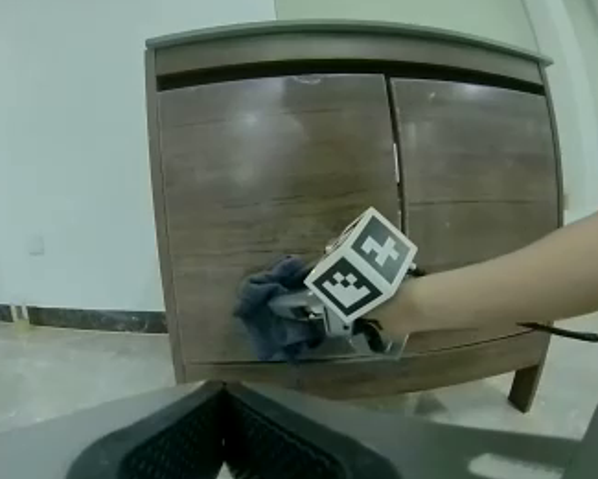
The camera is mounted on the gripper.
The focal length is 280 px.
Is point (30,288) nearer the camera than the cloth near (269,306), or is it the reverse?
The cloth near (269,306)
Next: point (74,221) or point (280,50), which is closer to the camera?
Point (280,50)
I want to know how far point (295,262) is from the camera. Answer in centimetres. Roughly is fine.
41 centimetres
